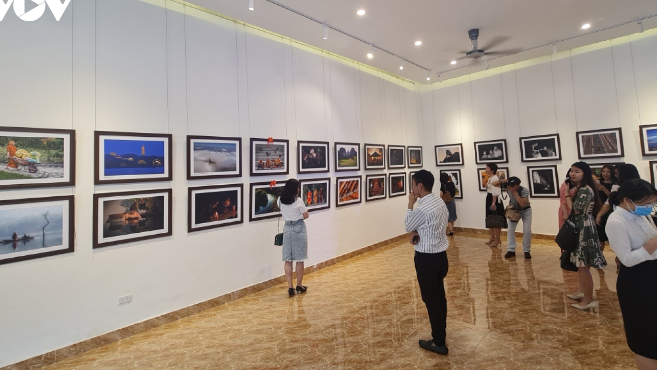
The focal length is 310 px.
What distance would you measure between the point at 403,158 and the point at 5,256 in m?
9.92

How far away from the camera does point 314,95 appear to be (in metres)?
8.02

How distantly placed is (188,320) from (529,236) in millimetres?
7920

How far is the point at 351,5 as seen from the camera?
5.87 meters

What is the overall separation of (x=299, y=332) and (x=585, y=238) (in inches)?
180

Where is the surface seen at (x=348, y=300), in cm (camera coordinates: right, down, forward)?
(39, 217, 585)

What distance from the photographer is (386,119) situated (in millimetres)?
10470

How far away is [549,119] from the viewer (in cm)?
933

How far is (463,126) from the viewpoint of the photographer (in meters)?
11.1

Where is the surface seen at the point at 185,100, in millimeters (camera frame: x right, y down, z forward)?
(-2617, -1568, 5708)

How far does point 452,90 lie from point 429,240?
946 centimetres

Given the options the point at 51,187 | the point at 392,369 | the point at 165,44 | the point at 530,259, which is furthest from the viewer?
the point at 530,259

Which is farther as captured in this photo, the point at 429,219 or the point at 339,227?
the point at 339,227

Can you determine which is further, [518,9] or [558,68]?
[558,68]

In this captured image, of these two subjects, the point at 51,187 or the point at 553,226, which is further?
the point at 553,226

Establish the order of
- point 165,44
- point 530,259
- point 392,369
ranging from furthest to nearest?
point 530,259
point 165,44
point 392,369

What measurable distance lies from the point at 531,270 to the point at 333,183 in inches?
200

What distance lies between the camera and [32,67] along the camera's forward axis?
428 centimetres

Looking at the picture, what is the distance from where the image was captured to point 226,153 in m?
6.19

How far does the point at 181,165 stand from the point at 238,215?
1456mm

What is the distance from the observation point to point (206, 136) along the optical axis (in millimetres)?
5916

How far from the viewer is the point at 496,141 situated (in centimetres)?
1033

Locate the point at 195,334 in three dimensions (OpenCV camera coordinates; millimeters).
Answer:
(-2052, 2315, 4917)
